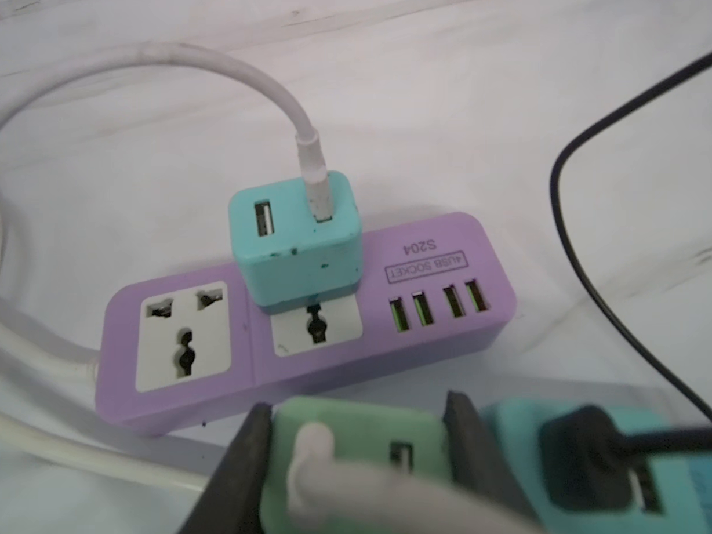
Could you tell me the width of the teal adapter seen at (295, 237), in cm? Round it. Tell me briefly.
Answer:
The teal adapter seen at (295, 237) measures 4 cm across.
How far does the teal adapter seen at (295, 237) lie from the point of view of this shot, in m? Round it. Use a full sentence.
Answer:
From the lens, the teal adapter seen at (295, 237) is about 0.12 m away.
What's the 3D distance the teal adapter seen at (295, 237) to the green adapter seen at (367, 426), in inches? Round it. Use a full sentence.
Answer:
The Euclidean distance from the teal adapter seen at (295, 237) to the green adapter seen at (367, 426) measures 2 in.
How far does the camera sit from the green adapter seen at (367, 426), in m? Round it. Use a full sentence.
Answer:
Along the camera's viewing axis, the green adapter seen at (367, 426) is 0.08 m out.
